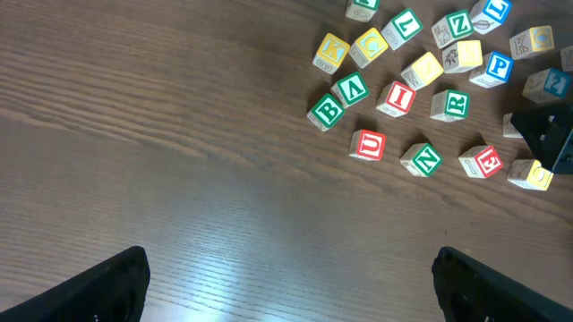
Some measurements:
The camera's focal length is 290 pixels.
The block at (x=424, y=71) is out of line with the gripper, and to fix that it must be moved in the image to the left.
In the image, the sideways direction away from the cube at (x=403, y=28) for the gripper is left.
